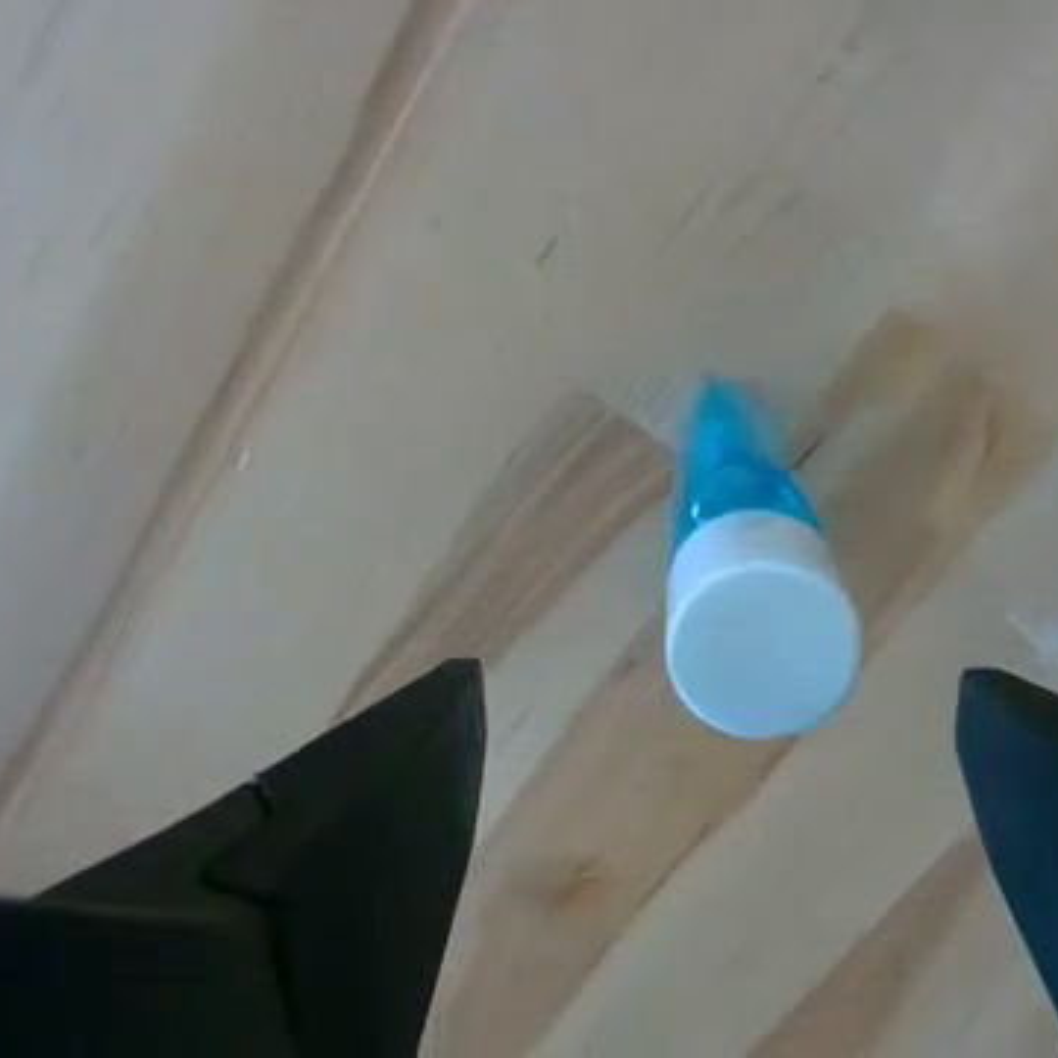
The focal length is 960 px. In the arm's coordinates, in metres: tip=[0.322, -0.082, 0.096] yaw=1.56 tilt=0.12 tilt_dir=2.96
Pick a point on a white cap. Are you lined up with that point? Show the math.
White cap: at (762, 624)
Where the gripper would land: (725, 705)
Offset right in the image ≈ 0.004 m
Offset up in the image ≈ 0.009 m
Image right, in the arm's axes = (cos(yaw), sin(yaw)) = (cos(1.56), sin(1.56)) = (0.011, 1.000)
Image up, in the arm's axes = (-sin(yaw), cos(yaw)) = (-1.000, 0.011)
Move = offset right * image right + offset up * image up = 0.004 * (0.011, 1.000) + 0.009 * (-1.000, 0.011) = (-0.009, 0.004) m
Goal = tip + move = (0.322, -0.082) + (-0.009, 0.004) = (0.313, -0.078) m
Distance to move = sqrt((-0.009)^2 + 0.004^2) = 0.010 m
Lined up (within 0.02 m)? 0.010 < 0.02, so yes
